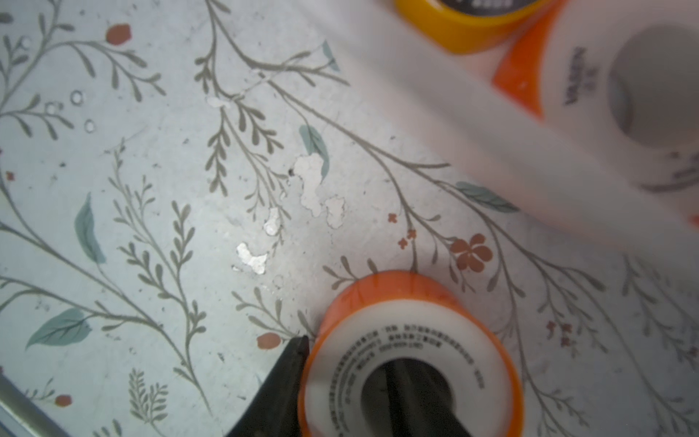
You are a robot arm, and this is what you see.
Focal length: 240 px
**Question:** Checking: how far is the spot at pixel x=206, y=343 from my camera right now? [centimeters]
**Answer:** 10.9 cm

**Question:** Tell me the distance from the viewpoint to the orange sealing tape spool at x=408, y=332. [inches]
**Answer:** 3.0 in

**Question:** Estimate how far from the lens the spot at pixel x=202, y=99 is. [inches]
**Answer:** 3.9 in

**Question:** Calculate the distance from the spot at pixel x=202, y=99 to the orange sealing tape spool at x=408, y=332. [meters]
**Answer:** 0.112 m

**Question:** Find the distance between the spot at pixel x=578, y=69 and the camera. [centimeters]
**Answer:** 6.5 cm

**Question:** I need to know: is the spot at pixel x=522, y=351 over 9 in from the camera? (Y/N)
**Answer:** N

